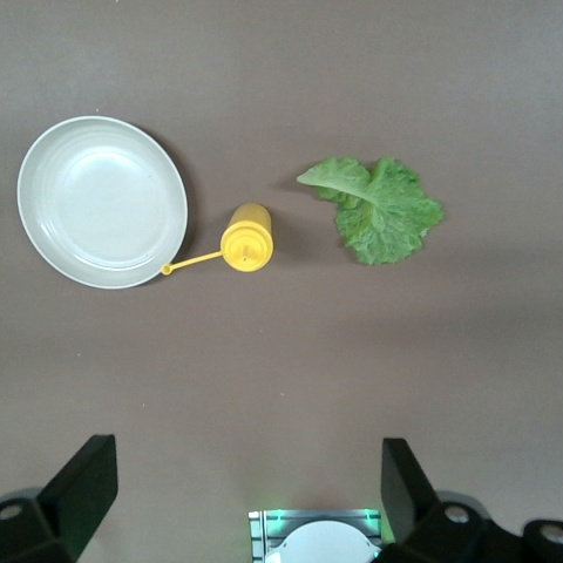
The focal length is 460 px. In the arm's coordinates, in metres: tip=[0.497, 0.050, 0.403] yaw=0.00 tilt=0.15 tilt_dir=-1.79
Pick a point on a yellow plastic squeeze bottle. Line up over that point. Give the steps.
Yellow plastic squeeze bottle: pixel (248, 246)
Going straight down, the gripper lands at: (282, 244)
Error right in the picture ≈ -0.026 m
Error up in the picture ≈ 0.026 m
Picture right, in the arm's axes = (cos(yaw), sin(yaw)) = (cos(0.00), sin(0.00)) = (1.000, 0.000)
Picture up, in the arm's axes = (-sin(yaw), cos(yaw)) = (0.000, 1.000)
Move = error right · picture right + error up · picture up = -0.026 · (1.000, 0.000) + 0.026 · (0.000, 1.000) = (-0.026, 0.026) m
Goal = tip + move = (0.497, 0.050) + (-0.026, 0.026) = (0.471, 0.076) m
Length of the move = √((-0.026)² + 0.026²) = 0.037 m
Lined up already (within 0.02 m)? 0.037 ≥ 0.02, so no
